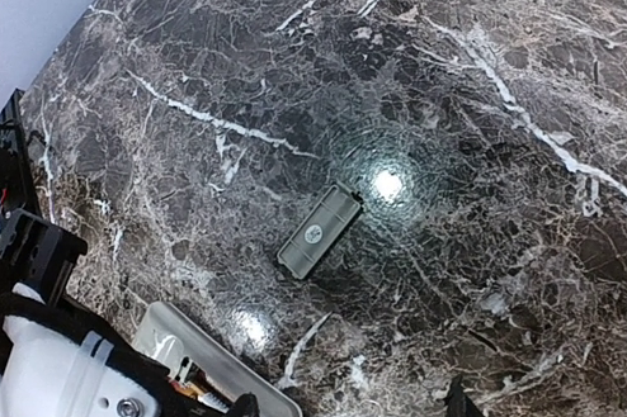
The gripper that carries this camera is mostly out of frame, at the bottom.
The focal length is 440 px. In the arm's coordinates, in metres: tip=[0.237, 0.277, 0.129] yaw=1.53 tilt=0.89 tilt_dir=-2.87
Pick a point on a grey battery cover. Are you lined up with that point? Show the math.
Grey battery cover: pixel (320, 232)
Spot straight below the gripper: (439, 385)
Error right in the picture ≈ -0.065 m
Error up in the picture ≈ 0.086 m
Picture right, in the arm's axes = (cos(yaw), sin(yaw)) = (cos(1.53), sin(1.53)) = (0.041, 0.999)
Picture up, in the arm's axes = (-sin(yaw), cos(yaw)) = (-0.999, 0.041)
Move = error right · picture right + error up · picture up = -0.065 · (0.041, 0.999) + 0.086 · (-0.999, 0.041) = (-0.089, -0.061) m
Target = tip + move = (0.237, 0.277) + (-0.089, -0.061) = (0.148, 0.216) m
Distance to move = √((-0.089)² + (-0.061)²) = 0.108 m
Lined up (within 0.02 m)? 0.108 ≥ 0.02, so no
